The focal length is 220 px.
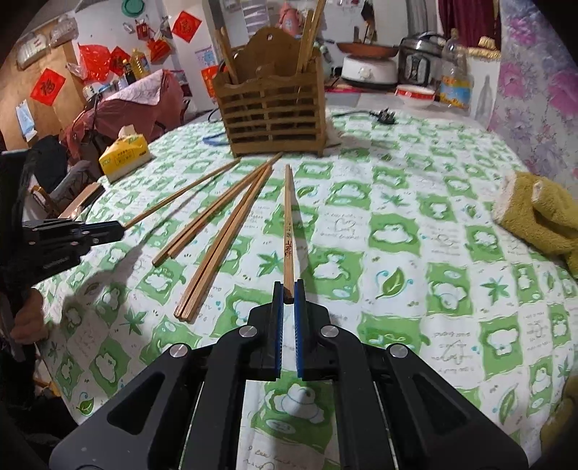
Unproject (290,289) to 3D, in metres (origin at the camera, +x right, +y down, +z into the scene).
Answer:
(0.000, 0.033, 0.124)

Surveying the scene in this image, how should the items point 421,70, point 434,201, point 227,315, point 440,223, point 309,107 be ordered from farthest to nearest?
point 421,70 → point 309,107 → point 434,201 → point 440,223 → point 227,315

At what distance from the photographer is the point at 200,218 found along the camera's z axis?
0.22 m

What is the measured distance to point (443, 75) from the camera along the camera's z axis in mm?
440

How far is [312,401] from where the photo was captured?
0.09 meters

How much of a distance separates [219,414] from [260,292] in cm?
11.6

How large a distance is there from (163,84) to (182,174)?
182.2 cm

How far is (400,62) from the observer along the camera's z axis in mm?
587

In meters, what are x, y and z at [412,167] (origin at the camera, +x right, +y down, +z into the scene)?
(0.157, -0.082, 0.245)

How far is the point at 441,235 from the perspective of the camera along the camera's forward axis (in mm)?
162

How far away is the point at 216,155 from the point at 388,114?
335 millimetres

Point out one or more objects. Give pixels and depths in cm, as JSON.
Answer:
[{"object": "holder", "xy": [271, 109], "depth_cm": 26.3}]

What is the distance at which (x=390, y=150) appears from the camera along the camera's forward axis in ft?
0.92

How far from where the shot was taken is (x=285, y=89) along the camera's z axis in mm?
241

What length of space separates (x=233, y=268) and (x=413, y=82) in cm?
86.7

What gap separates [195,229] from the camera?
0.21 metres

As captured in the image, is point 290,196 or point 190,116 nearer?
point 290,196

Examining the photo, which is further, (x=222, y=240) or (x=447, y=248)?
(x=222, y=240)
